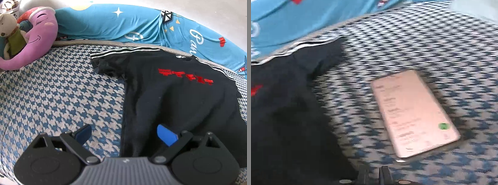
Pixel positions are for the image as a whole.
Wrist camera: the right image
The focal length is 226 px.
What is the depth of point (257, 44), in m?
0.545
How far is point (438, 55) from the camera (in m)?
0.388
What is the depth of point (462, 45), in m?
0.393
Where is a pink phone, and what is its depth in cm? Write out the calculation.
Location: (413, 114)
Endpoints: (384, 123), (440, 104)
Apparent size = sqrt((440 - 384)**2 + (123 - 104)**2) = 59 px
Real size ~ 7.6 cm
Depth = focal length * real size / apparent size = 226 * 7.6 / 59 = 29.1 cm
